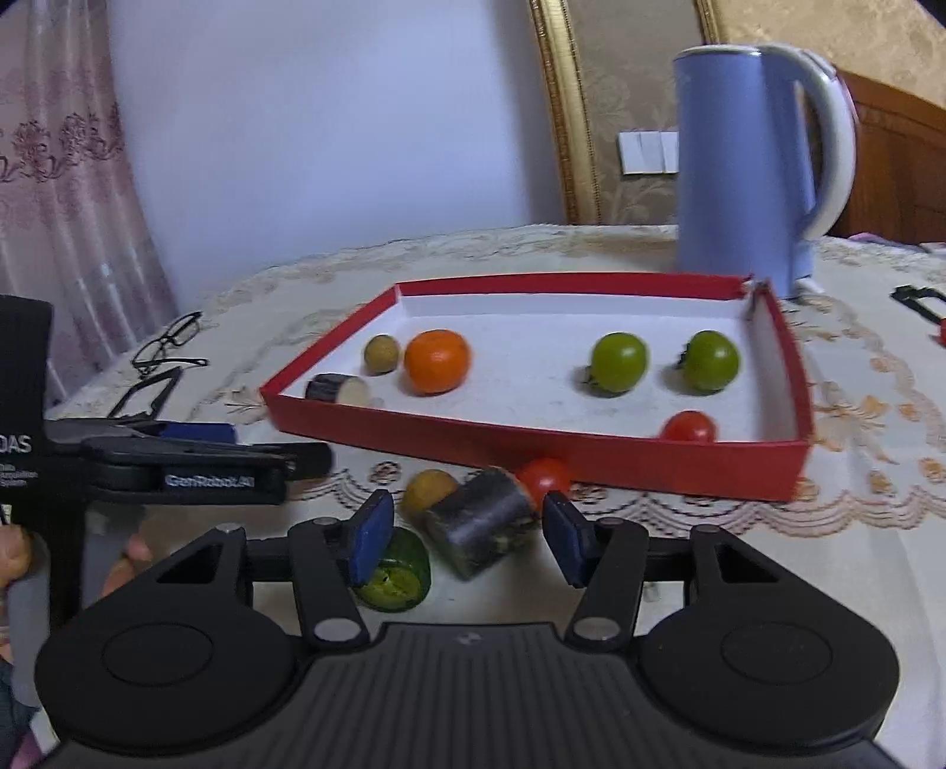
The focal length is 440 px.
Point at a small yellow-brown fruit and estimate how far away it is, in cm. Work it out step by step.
Location: (379, 353)
Edge pixels: (381, 334), (381, 374)
Size in pixels = 374 − 334 = 40 px
Actual size ≈ 2.9 cm
Distance = focal length × actual size / size in pixels = 440 × 2.9 / 40 = 31.9 cm
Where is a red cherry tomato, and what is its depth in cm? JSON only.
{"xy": [687, 426], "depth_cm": 17.8}
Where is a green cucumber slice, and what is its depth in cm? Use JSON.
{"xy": [399, 574], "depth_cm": 14.1}
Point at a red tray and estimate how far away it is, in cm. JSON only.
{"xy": [621, 462], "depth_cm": 17.4}
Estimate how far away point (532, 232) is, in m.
0.616
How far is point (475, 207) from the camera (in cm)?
94.1
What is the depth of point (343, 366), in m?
0.339
